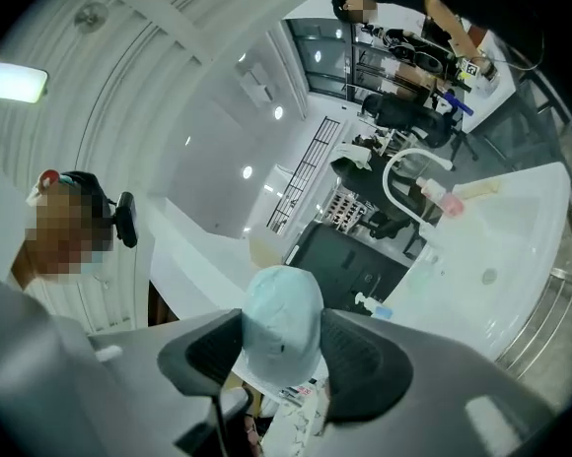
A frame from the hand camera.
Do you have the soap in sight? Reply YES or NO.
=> YES
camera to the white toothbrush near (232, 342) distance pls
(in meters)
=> I can't answer that: there isn't a white toothbrush in the photo.
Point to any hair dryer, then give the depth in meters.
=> This photo doesn't show any hair dryer.
